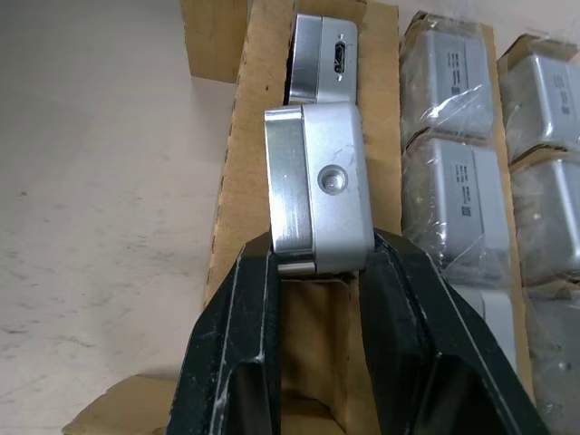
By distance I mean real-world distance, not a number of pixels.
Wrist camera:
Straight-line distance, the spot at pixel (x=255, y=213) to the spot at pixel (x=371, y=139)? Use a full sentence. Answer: Going straight from the spot at pixel (x=255, y=213) to the spot at pixel (x=371, y=139) covers 4.6 centimeters.
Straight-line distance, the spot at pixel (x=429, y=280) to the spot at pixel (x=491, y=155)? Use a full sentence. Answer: Going straight from the spot at pixel (x=429, y=280) to the spot at pixel (x=491, y=155) covers 6.6 centimeters.
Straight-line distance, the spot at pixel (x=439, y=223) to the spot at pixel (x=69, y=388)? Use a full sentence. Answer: Going straight from the spot at pixel (x=439, y=223) to the spot at pixel (x=69, y=388) covers 12.7 centimeters.
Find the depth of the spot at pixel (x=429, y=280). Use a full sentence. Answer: The spot at pixel (x=429, y=280) has a depth from the camera of 6.8 centimeters.
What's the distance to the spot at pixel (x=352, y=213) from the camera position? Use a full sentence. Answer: The picture puts the spot at pixel (x=352, y=213) at a depth of 8.1 centimeters.
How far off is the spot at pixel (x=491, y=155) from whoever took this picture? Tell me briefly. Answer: The depth of the spot at pixel (x=491, y=155) is 11.2 centimeters.
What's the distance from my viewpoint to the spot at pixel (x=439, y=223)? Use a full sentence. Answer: The z-distance from the camera to the spot at pixel (x=439, y=223) is 10.6 centimeters.
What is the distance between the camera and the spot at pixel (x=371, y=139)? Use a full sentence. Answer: From where the picture was taken, the spot at pixel (x=371, y=139) is about 11.9 centimeters away.
